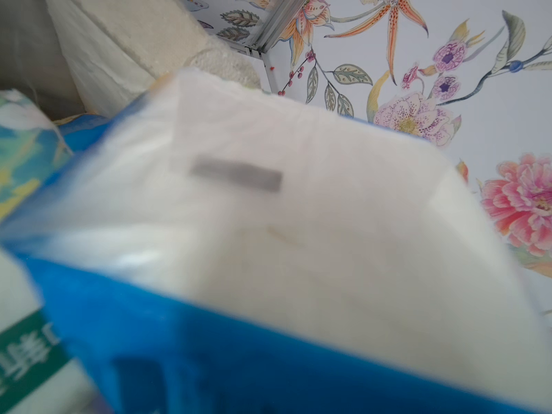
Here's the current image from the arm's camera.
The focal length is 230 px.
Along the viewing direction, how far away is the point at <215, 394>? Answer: 0.063 m
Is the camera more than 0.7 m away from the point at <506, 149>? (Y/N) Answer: N
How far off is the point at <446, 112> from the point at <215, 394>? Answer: 0.436 m
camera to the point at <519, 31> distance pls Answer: 0.288 m
